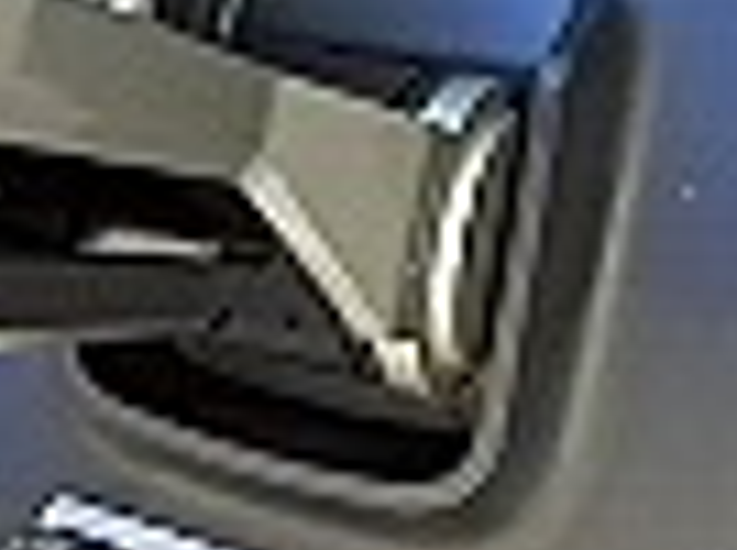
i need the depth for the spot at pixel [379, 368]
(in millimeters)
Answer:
around 348 mm
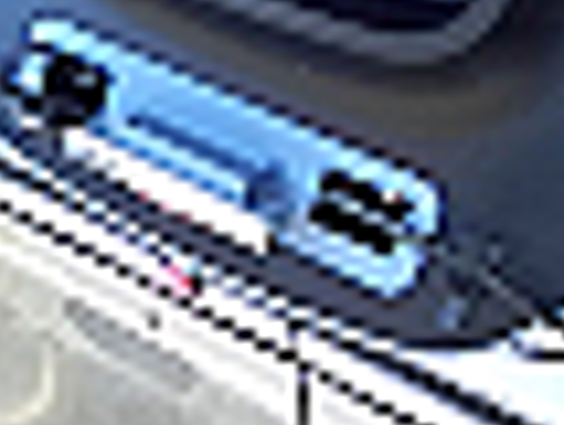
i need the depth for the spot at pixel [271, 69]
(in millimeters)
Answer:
around 421 mm
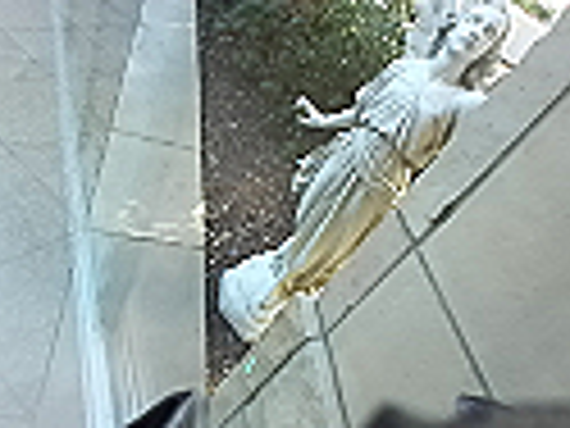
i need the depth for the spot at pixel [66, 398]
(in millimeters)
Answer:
around 1136 mm
